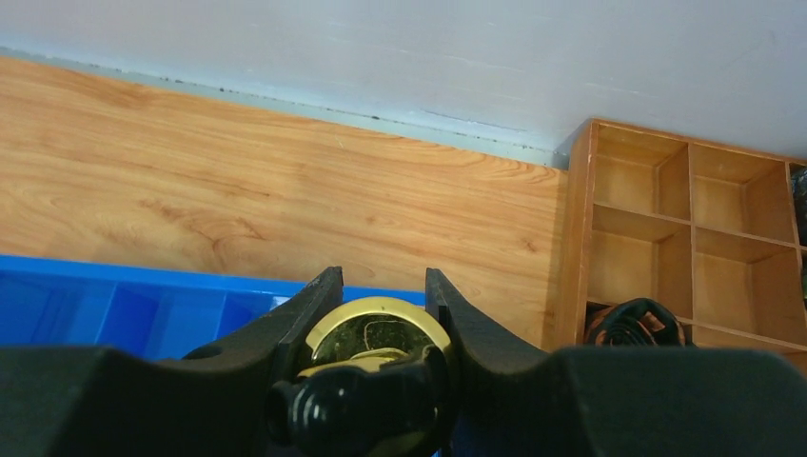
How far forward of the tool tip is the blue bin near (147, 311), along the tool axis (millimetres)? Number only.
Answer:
77
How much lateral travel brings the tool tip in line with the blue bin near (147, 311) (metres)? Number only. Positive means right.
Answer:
-0.198
